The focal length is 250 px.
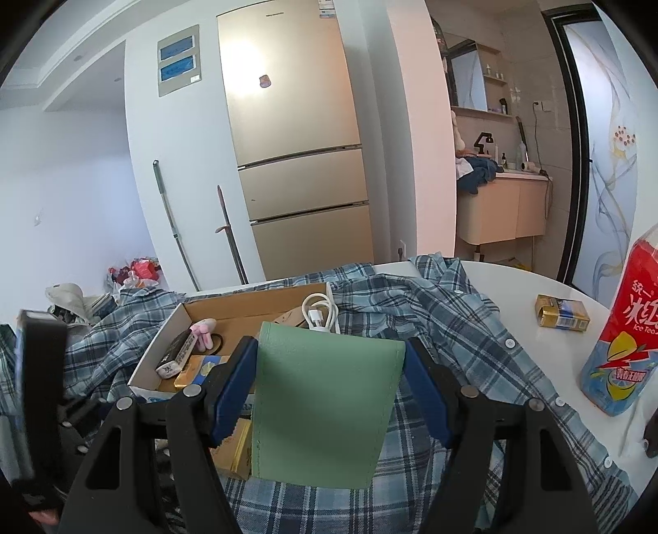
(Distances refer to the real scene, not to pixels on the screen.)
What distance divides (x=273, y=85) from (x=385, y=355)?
1.084 metres

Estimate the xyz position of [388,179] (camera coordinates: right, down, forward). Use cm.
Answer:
(37.8, -59.7, 148.5)

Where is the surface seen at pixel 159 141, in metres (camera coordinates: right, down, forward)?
(-1.118, -0.884, 1.231)

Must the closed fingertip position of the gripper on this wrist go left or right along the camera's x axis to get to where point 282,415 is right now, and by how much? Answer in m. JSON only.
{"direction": "left", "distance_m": 0.023}

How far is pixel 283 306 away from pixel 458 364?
251 millimetres

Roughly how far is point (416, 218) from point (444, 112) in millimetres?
573

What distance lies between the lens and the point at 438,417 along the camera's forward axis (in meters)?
0.068

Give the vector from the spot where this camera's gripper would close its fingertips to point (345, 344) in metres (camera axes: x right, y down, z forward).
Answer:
(0.007, -0.004, -0.016)

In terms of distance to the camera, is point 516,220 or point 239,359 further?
point 516,220

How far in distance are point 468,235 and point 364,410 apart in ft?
4.723

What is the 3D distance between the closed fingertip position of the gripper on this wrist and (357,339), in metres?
0.021

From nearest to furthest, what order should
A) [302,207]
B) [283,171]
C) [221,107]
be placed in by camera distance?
[283,171], [302,207], [221,107]

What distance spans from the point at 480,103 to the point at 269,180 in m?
1.610

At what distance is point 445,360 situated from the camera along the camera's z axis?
22.7 centimetres

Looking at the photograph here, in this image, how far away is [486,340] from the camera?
8.12 inches

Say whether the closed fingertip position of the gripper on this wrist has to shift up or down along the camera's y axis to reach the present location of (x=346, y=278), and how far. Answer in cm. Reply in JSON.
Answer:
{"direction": "up", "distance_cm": 2.9}

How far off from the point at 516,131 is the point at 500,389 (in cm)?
212.5

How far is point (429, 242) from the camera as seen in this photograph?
49.14 inches

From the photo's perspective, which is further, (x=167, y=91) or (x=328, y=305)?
(x=167, y=91)

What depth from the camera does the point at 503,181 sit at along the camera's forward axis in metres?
1.078

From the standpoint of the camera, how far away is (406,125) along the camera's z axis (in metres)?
1.015

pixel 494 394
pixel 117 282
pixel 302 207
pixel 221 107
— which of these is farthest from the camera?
pixel 117 282

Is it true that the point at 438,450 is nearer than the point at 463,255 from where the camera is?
Yes

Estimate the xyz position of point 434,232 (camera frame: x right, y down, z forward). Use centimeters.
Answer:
(55.7, -21.8, 122.5)

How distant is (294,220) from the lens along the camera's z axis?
41.70 inches

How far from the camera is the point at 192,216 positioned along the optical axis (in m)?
1.491

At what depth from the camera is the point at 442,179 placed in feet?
3.600
